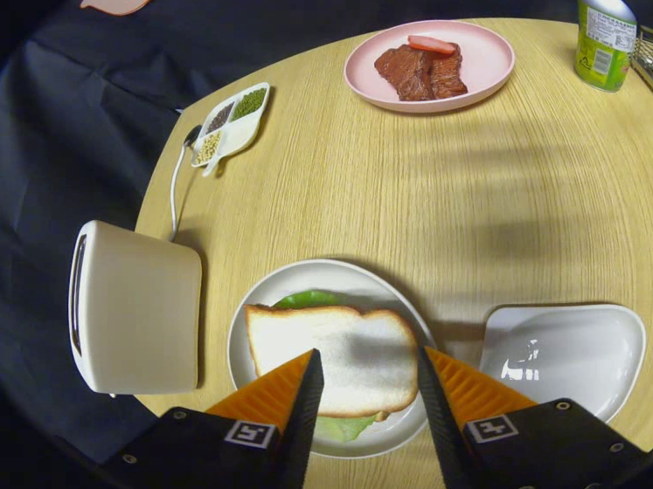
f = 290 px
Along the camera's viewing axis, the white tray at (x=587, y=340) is 133 millimetres out.
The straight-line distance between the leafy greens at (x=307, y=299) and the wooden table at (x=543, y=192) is 228 millimetres.
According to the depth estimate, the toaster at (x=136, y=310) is 256 millimetres from the camera.
